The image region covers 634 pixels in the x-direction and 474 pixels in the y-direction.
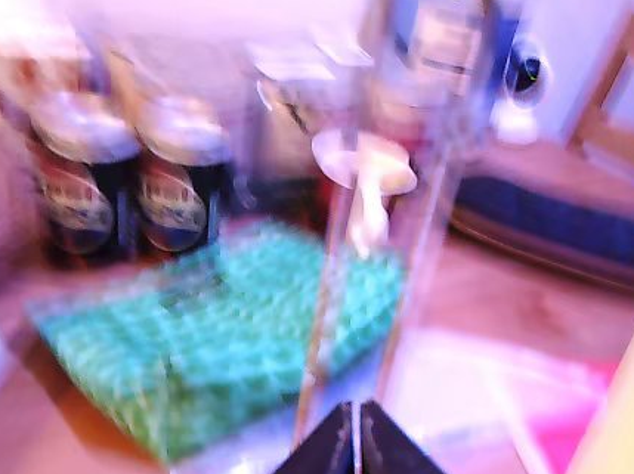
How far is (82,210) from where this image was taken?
0.46 metres

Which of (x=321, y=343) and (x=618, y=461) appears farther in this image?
(x=321, y=343)

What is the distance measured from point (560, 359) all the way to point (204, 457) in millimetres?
272

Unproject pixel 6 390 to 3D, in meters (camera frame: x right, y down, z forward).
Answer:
(-0.179, 0.089, 0.387)

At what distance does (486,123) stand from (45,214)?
1.751 feet

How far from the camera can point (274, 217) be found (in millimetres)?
601

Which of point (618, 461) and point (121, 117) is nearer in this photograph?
point (618, 461)

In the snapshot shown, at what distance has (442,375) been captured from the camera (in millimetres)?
443

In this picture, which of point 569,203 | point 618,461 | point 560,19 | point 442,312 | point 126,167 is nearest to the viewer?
point 618,461

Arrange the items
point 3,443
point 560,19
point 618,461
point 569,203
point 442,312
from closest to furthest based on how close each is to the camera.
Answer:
point 618,461, point 3,443, point 442,312, point 569,203, point 560,19

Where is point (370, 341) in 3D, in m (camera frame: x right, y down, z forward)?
(0.034, 0.067, 0.423)

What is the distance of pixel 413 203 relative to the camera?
67.8 cm

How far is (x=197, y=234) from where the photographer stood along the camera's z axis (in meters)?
0.50

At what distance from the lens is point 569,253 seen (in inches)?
22.68

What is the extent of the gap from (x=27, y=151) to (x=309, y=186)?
235 mm

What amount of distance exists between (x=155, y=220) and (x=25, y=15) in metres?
0.23

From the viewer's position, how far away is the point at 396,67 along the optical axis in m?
0.66

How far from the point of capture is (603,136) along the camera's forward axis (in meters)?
0.95

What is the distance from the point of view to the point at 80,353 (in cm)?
37.5

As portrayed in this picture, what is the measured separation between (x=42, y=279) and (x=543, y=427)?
35.6 cm

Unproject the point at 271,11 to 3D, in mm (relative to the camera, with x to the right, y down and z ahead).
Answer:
(-50, -246, 751)

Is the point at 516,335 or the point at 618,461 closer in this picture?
the point at 618,461

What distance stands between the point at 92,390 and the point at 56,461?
1.56 inches
